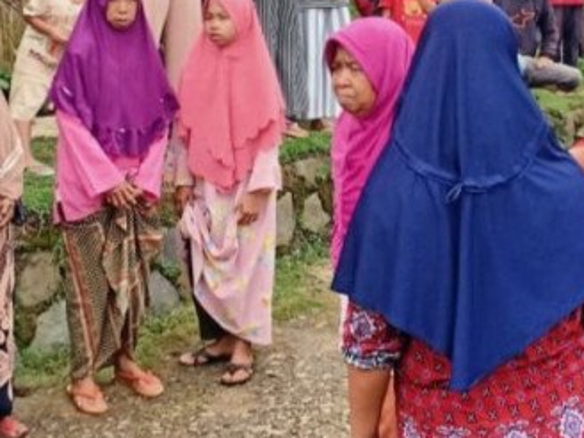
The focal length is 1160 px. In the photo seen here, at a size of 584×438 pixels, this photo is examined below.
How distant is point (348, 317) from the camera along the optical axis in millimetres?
2263

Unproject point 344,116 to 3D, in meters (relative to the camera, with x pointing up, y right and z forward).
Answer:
(0.30, 0.15, 3.34)

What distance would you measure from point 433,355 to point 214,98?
8.07 feet

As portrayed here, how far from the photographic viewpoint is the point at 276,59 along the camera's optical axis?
6.32 m

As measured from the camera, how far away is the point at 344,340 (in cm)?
223

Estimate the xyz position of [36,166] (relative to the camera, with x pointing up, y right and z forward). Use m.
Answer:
(0.26, -1.28, 5.75)

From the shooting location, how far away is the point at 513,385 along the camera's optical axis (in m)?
2.13

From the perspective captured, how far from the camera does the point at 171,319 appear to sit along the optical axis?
552 centimetres

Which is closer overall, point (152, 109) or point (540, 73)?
point (540, 73)

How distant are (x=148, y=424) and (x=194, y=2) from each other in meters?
2.37

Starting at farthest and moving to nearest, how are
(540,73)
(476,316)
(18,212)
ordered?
(18,212)
(540,73)
(476,316)

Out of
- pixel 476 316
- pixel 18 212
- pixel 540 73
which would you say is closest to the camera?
pixel 476 316

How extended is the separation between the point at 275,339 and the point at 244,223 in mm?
893

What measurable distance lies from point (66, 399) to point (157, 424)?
43 cm

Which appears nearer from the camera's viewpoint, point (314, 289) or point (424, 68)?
point (424, 68)

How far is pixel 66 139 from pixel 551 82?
1765mm

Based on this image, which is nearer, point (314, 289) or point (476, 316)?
point (476, 316)

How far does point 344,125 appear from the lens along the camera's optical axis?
10.9ft

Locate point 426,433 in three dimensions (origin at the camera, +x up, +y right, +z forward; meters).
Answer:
(-0.39, 0.25, 2.19)

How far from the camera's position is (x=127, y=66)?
4326mm

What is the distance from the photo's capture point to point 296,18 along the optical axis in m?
6.23

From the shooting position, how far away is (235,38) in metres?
4.41

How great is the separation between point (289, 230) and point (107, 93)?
237 centimetres
